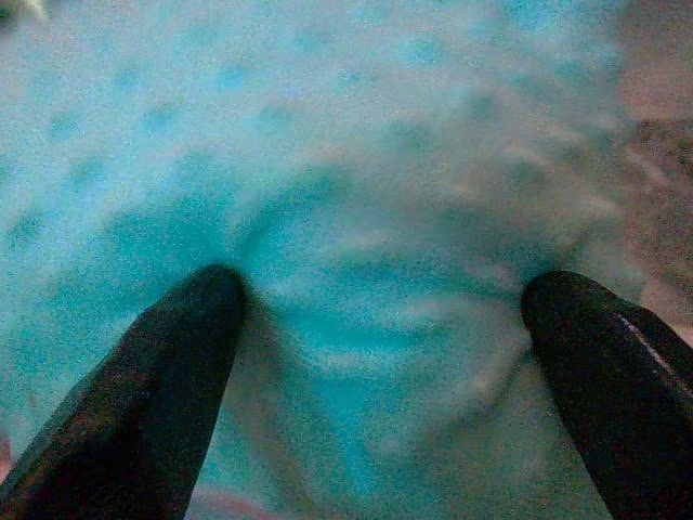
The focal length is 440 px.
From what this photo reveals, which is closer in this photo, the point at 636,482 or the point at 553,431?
the point at 636,482

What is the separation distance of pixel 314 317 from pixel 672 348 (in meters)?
0.060

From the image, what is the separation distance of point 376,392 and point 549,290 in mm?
42

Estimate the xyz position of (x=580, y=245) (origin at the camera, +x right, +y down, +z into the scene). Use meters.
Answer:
(0.054, -0.003, 0.102)

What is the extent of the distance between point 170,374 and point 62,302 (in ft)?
0.159

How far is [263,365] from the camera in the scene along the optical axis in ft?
0.322

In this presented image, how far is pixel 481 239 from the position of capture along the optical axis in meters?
0.091

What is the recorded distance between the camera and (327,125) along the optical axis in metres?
0.093

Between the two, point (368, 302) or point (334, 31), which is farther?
point (334, 31)

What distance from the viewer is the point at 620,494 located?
73 mm

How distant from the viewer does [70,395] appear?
62 millimetres

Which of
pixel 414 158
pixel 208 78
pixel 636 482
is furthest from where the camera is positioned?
pixel 208 78

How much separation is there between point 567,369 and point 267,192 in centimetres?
6.8

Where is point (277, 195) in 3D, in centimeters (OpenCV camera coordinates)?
(-1.4, -1.3, 8.8)

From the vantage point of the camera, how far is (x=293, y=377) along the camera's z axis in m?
0.093

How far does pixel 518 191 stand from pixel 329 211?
0.136 feet

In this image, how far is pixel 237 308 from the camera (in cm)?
9.4

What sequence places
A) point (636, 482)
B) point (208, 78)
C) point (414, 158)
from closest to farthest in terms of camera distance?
point (636, 482)
point (414, 158)
point (208, 78)

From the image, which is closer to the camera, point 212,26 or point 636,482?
point 636,482

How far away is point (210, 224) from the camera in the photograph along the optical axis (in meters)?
0.093

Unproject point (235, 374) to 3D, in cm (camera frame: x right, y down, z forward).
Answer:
(-2.6, 2.7, 10.2)

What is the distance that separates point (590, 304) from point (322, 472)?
0.063 meters

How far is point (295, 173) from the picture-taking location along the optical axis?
8.8 cm
